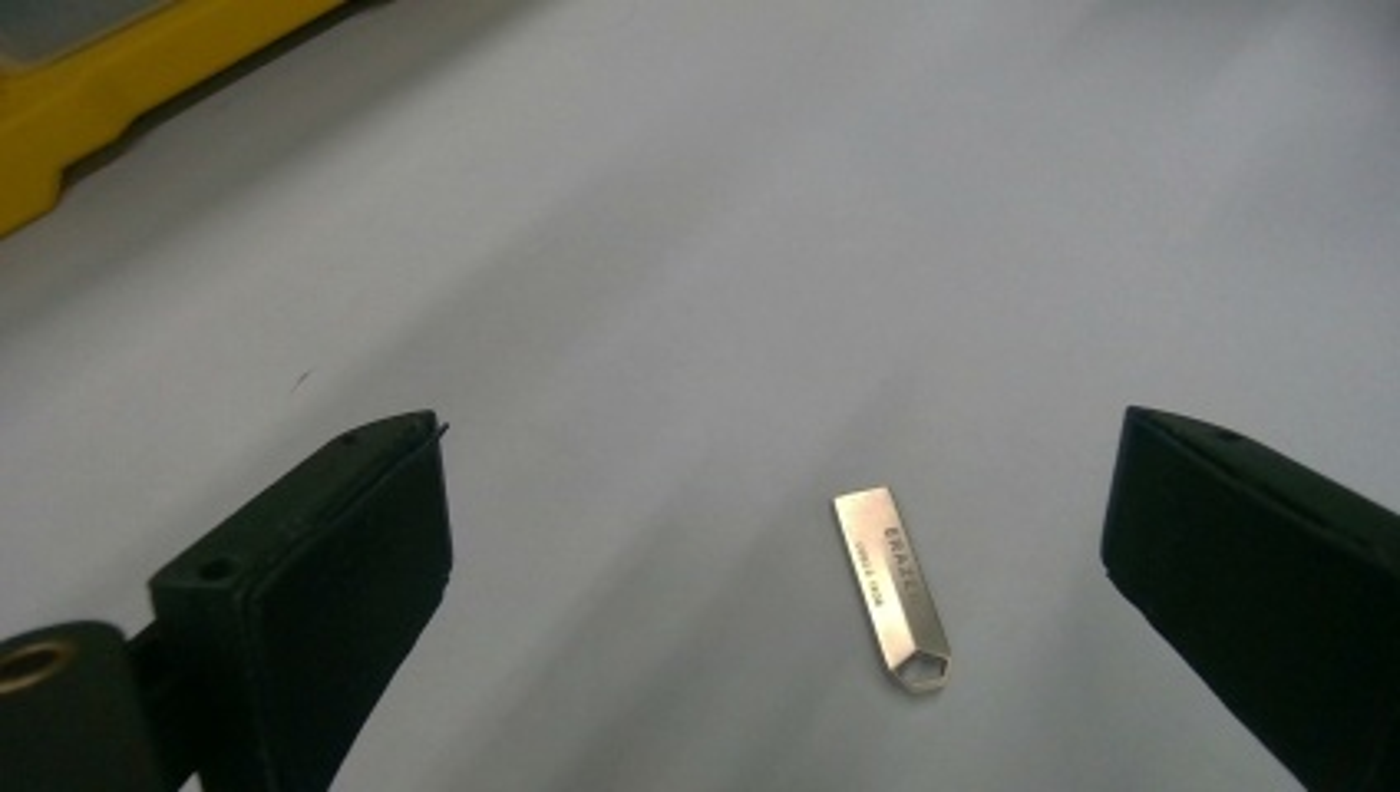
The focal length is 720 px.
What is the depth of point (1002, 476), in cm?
14.9
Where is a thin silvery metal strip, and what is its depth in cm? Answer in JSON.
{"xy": [906, 622], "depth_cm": 13.2}
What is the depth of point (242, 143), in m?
0.207
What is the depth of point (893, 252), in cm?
18.0
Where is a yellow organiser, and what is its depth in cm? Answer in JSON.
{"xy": [100, 57], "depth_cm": 18.8}
